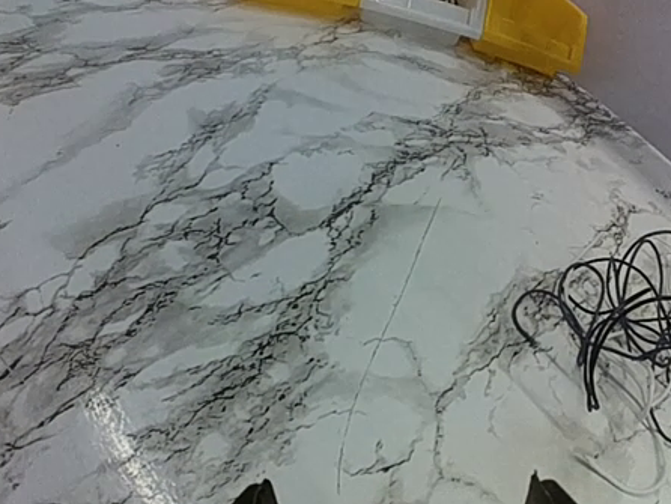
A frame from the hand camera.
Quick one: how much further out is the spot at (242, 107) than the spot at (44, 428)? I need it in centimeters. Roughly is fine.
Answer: 15 centimeters, approximately.
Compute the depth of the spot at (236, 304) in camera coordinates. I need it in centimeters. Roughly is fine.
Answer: Looks like 22 centimeters.
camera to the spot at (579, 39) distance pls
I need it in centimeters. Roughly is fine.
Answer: 45 centimeters.
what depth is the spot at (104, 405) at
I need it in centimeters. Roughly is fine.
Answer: 17 centimeters, roughly.
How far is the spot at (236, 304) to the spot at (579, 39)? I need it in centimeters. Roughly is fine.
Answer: My estimate is 45 centimeters.
